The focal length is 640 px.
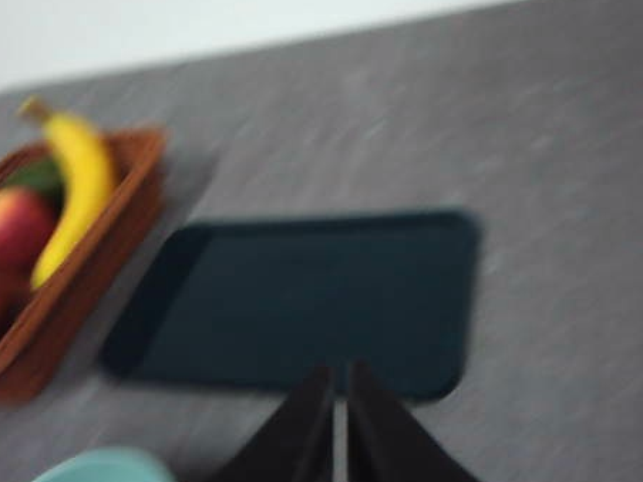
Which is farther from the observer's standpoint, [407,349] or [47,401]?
[47,401]

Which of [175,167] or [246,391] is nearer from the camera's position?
[246,391]

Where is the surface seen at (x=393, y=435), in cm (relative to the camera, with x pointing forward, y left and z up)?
(9.1, -1.0, -2.8)

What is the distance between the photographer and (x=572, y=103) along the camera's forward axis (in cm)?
52.4

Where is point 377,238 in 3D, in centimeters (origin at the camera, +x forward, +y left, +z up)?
(47.8, -4.2, 0.2)

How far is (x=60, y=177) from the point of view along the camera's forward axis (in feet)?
1.95

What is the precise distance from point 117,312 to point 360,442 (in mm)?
454

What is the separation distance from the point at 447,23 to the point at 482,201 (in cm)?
30.6

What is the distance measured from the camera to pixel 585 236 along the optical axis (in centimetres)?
41.9

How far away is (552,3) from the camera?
0.66 m

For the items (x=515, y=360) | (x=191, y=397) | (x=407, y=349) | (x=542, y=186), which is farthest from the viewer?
(x=542, y=186)

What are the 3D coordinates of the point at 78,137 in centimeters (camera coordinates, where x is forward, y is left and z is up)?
(59.5, 22.3, 9.6)

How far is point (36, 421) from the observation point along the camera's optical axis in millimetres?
459

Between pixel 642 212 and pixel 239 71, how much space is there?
1.662 ft

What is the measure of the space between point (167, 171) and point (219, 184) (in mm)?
80

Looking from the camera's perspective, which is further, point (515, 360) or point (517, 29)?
point (517, 29)

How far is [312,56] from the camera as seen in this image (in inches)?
29.29

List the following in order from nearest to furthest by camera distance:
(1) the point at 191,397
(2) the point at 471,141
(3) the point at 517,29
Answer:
1. (1) the point at 191,397
2. (2) the point at 471,141
3. (3) the point at 517,29

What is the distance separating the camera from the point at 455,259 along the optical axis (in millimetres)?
437

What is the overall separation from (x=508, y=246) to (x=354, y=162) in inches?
6.90

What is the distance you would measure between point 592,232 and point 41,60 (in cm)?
80.6

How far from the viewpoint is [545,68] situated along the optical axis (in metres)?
0.57

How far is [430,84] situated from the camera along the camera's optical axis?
614 mm
